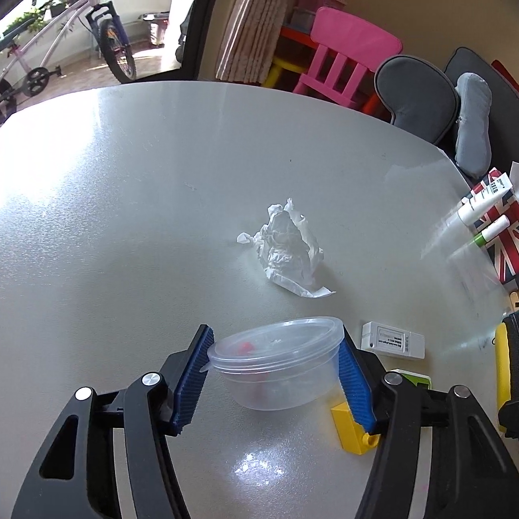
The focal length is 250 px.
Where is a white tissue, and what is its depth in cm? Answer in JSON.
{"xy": [290, 254], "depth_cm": 13.7}
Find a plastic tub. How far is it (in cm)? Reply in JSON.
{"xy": [277, 366], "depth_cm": 8.3}
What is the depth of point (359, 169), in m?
0.25
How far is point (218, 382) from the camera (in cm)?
11.9
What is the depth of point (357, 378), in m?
0.08
